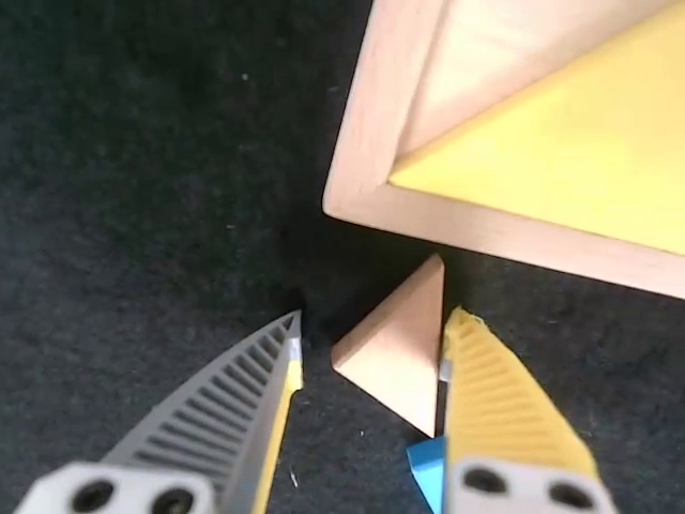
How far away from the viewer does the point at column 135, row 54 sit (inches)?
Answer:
The camera is 3.4 in from the point at column 135, row 54.
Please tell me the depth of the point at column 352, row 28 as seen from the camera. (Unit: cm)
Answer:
Depth: 8.4 cm.
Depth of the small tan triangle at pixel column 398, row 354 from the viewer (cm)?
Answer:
Estimated at 11.2 cm.
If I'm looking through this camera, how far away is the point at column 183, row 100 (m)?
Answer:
The camera is 0.090 m from the point at column 183, row 100.
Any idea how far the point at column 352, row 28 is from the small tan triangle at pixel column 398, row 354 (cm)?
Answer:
Roughly 6.9 cm.
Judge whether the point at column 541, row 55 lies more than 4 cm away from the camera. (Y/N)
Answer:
Y
